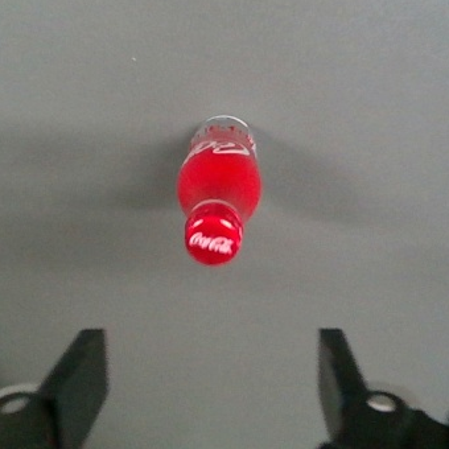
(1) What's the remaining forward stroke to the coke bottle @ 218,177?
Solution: approximately 12.8 centimeters
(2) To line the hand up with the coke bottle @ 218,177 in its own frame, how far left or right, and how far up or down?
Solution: left: 0.1 centimeters, up: 3.6 centimeters
